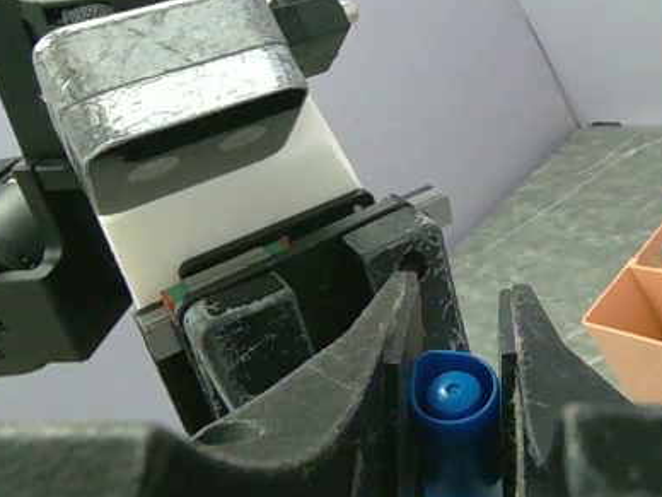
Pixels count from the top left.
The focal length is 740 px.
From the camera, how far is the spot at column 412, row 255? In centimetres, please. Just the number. 17.4
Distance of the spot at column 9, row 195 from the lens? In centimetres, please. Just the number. 28.3
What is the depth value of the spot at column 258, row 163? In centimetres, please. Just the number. 17.7
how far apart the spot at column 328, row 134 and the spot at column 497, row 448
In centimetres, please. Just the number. 9.3
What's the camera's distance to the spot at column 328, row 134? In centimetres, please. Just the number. 18.2
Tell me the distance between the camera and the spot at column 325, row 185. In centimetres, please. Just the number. 18.4
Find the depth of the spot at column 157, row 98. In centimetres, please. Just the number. 13.6
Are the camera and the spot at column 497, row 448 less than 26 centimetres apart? Yes.
